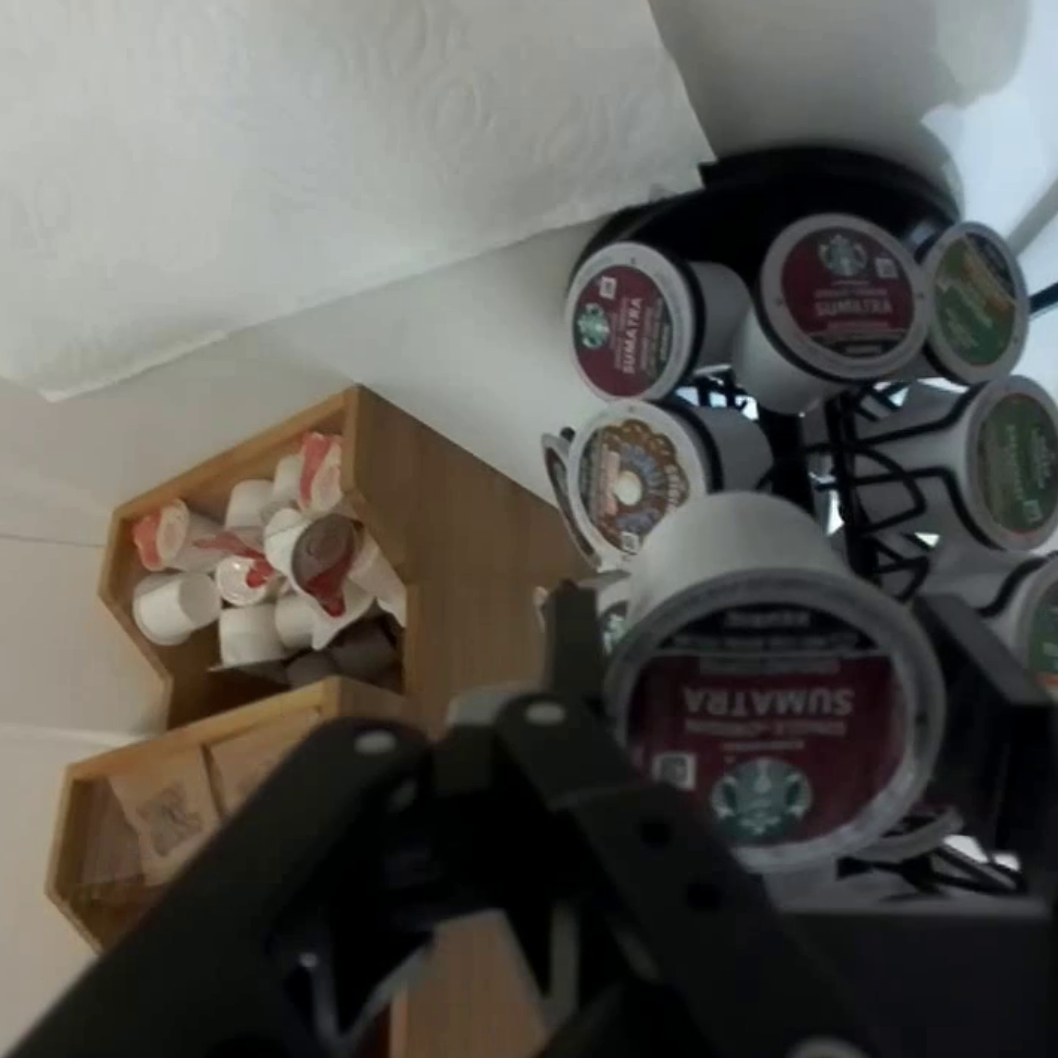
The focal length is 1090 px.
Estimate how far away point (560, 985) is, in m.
0.107
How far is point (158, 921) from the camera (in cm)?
9.0
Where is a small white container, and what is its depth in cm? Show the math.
Pixel: (654, 303)
Opposite edges: (566, 305), (727, 349)
Span in pixels = √((727 - 566)² + (349 - 305)²) = 167 px
Real span ≈ 5.5 cm
Depth = focal length × real span / span in pixels = 1090 × 5.5 / 167 = 35.9 cm
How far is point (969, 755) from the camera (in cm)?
14.3
